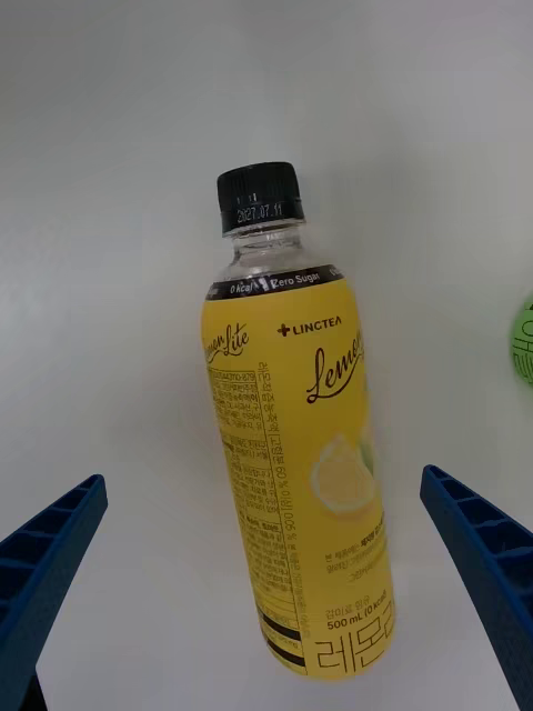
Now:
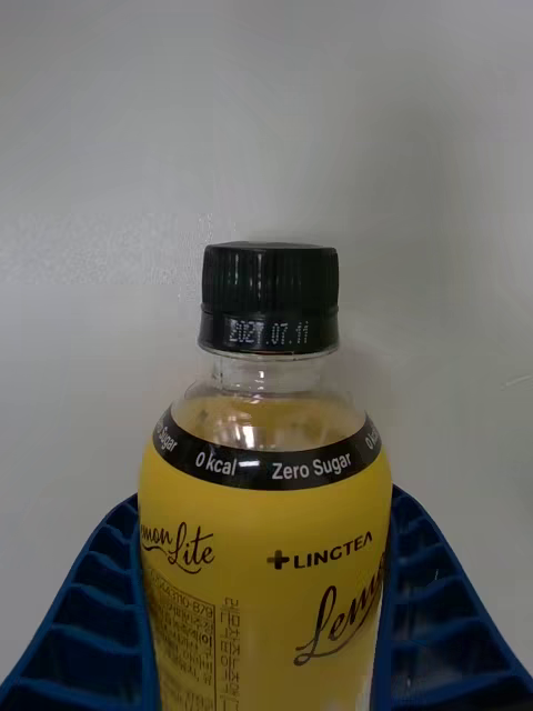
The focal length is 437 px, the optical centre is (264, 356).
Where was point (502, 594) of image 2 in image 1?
[494, 435]
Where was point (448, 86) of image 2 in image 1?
[392, 88]
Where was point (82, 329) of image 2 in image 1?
[178, 280]
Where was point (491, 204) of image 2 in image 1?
[433, 158]
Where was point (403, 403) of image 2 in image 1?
[400, 301]
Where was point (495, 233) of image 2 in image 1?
[439, 176]
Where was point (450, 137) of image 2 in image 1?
[399, 119]
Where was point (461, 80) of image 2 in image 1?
[400, 84]
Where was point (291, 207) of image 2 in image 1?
[307, 178]
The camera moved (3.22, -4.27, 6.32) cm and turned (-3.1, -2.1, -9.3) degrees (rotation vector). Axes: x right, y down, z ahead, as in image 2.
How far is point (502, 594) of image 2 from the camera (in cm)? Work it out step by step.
In image 1: (494, 435)
Lens distortion: small
Corrected for the turn = (494, 435) rotated by (3.1, 2.1, 9.3) degrees = (498, 450)
Disparity in y = 450 - 594 = -144 px
Pixels from centre = 450 - 356 = 94 px
Depth = (focal length * move down - pixels from centre * move ahead) / disparity = (437 * (-4.27) - 94 * 6.32) / (-144) = (-1865.99 - 594.08) / (-144) = -2460.07 / (-144) = 17.1 cm
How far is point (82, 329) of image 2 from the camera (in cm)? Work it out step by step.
In image 1: (178, 280)
Lens distortion: small
Corrected for the turn = (178, 280) rotated by (3.1, 2.1, 9.3) degrees = (209, 244)
Disparity in x = 209 - 82 = 127 px
Pixels from centre = 209 - 264 = -55 px
Depth = (focal length * move right - pixels from centre * move ahead) / disparity = (437 * 3.22 - (-55) * 6.32) / 127 = (1407.14 - (-347.6)) / 127 = 1754.74 / 127 = 13.8 cm
